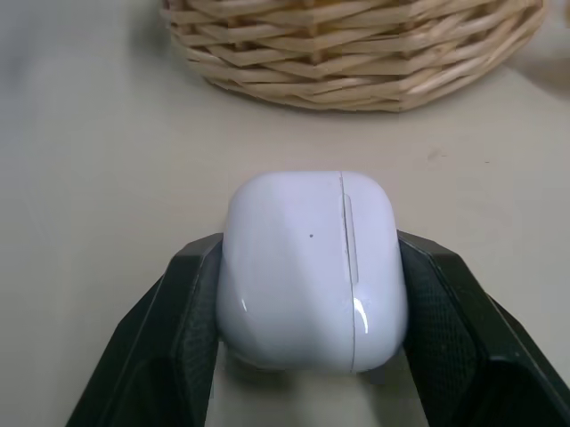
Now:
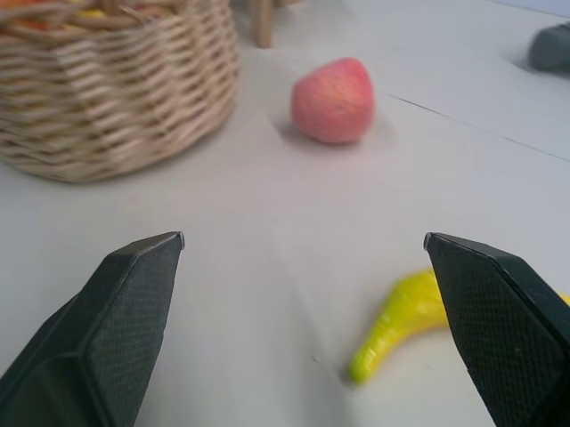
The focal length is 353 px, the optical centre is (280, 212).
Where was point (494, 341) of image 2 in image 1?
on the gripper
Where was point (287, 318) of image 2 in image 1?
out of view
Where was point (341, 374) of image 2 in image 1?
out of view
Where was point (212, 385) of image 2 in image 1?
out of view
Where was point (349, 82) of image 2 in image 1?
out of view
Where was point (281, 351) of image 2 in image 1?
out of view
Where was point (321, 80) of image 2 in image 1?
out of view
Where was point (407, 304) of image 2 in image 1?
out of view
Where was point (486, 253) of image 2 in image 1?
on the gripper
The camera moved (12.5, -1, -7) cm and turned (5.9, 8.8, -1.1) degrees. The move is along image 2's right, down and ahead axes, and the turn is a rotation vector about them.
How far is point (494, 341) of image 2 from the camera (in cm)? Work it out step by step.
Match in image 1: it moves with the camera, so can't triangulate
Depth by eye ≈ 7.0 cm
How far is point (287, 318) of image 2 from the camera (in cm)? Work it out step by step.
Match in image 1: out of view, so can't triangulate
Depth by eye ≈ 17.4 cm
